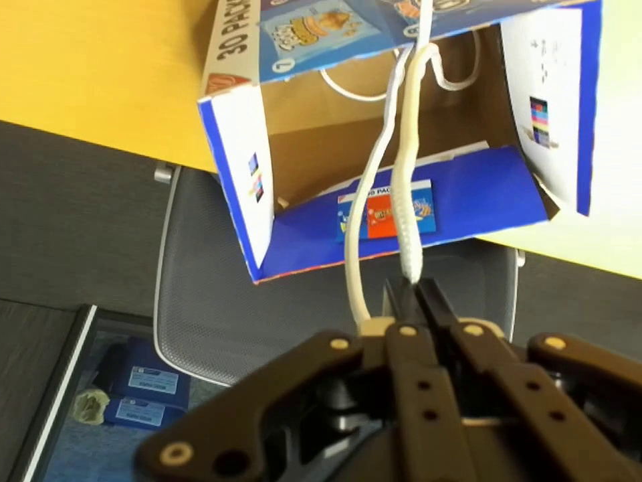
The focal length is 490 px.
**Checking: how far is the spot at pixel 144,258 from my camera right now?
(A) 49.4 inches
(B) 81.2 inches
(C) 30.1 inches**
(B) 81.2 inches

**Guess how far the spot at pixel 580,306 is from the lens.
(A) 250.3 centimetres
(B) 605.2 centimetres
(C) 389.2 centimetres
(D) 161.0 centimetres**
(A) 250.3 centimetres

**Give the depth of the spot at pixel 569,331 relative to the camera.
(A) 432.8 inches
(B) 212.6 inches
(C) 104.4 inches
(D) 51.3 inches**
(C) 104.4 inches

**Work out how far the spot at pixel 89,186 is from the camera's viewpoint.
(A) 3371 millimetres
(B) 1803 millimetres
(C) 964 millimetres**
(B) 1803 millimetres

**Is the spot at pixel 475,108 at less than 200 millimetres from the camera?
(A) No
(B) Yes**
(A) No

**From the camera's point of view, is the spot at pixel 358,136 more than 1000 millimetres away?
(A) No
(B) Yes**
(A) No

